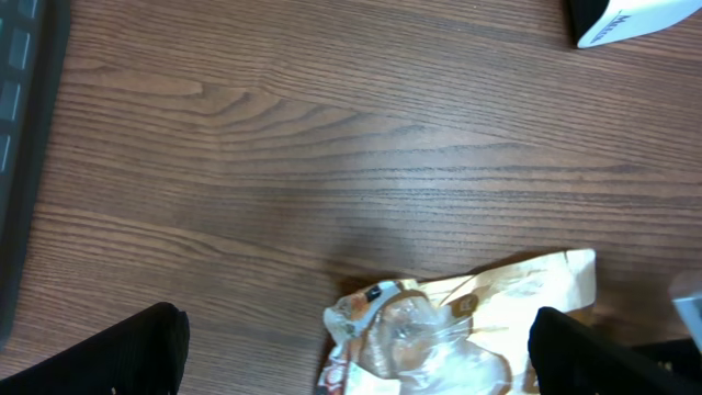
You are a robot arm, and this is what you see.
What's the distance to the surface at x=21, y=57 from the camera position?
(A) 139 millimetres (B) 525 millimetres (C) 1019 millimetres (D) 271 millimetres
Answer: (D)
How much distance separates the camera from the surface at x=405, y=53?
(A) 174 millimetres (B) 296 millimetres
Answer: (B)
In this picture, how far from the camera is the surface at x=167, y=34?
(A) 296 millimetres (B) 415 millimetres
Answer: (A)
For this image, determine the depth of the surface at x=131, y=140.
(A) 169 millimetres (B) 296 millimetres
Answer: (B)
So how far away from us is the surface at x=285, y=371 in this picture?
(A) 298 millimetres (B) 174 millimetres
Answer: (A)
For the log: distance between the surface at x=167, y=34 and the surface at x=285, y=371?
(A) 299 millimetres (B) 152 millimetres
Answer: (A)
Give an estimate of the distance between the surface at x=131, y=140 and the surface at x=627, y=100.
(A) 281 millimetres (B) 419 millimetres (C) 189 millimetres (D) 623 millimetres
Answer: (B)
